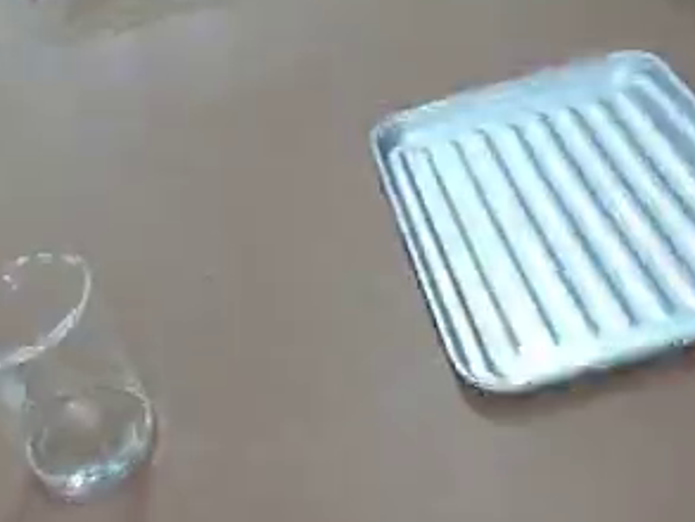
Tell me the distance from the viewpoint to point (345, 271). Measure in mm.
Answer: Looks like 539 millimeters.
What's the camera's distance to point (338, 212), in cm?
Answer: Roughly 58.7 centimeters from the viewpoint.
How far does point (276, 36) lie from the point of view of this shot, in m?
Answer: Around 0.798 meters.
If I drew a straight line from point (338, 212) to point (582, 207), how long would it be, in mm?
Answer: Around 150 millimeters, point to point.
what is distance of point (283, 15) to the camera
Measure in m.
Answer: I'd say 0.828 meters.
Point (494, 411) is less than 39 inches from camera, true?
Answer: yes
